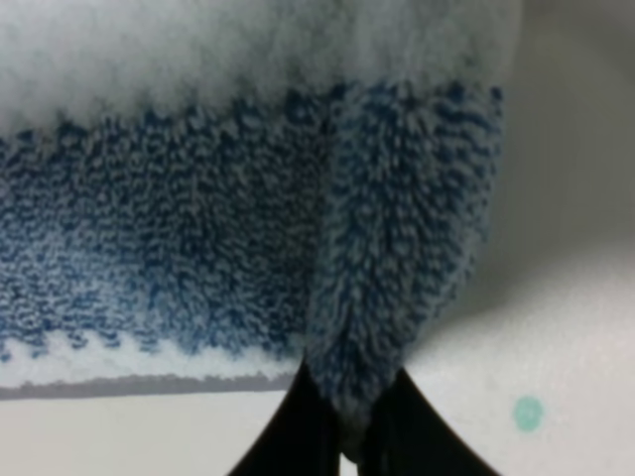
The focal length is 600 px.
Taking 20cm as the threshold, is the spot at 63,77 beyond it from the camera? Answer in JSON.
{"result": false}
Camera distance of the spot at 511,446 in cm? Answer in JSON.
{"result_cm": 13.2}
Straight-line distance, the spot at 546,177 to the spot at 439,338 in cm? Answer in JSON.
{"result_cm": 3.9}
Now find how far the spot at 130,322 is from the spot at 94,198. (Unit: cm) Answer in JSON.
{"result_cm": 2.7}
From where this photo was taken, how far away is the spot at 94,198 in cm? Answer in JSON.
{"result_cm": 11.8}
